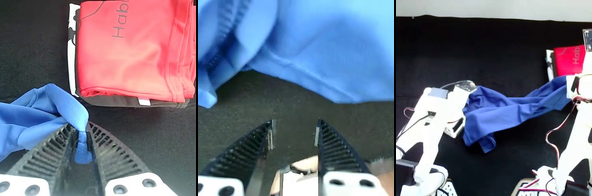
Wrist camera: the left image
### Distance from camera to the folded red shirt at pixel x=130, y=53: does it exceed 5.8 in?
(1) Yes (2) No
1

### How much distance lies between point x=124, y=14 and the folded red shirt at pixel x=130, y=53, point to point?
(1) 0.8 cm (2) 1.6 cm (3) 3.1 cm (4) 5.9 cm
4

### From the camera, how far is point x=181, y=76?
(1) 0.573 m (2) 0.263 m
2

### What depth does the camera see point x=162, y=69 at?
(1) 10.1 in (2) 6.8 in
1

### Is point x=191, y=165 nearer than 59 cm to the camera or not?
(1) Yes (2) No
1

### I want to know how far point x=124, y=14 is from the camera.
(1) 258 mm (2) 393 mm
1

